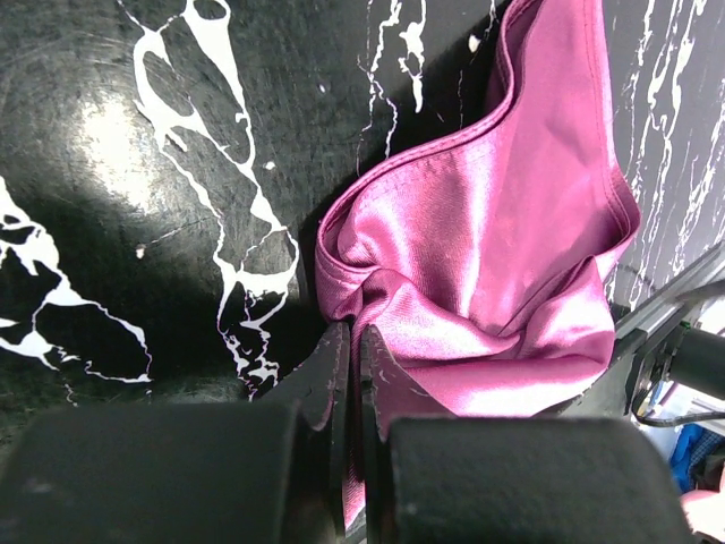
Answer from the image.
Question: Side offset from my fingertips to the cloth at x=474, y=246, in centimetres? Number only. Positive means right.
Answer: 4.3

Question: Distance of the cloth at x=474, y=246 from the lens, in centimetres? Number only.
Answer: 16.7

